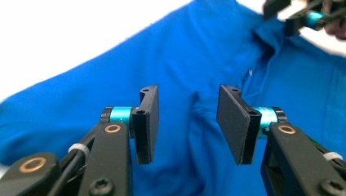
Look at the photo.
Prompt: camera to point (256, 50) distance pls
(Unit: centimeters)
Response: 25.3 centimeters

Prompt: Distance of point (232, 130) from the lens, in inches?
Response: 3.6 inches

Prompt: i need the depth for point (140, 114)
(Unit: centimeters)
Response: 8.2 centimeters

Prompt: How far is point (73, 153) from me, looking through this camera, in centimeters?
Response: 6.5 centimeters

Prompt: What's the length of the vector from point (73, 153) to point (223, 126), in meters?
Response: 0.079 meters

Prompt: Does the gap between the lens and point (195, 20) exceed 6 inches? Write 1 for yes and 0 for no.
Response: 1

